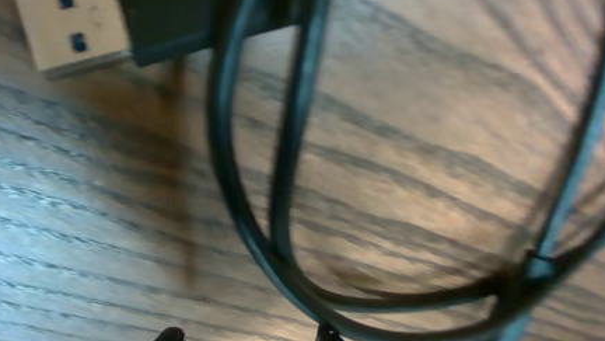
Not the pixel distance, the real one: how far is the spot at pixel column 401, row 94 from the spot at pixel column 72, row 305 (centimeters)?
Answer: I get 8.3 centimeters.
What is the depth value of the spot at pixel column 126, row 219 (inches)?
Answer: Roughly 3.4 inches from the viewpoint.
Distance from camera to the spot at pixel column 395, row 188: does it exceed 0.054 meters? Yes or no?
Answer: yes
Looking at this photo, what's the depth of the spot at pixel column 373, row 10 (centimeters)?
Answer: I'd say 8.3 centimeters.
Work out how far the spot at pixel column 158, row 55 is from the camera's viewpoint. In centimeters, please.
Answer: Close to 7.0 centimeters.
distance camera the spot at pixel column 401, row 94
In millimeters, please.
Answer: About 93 millimeters from the camera.
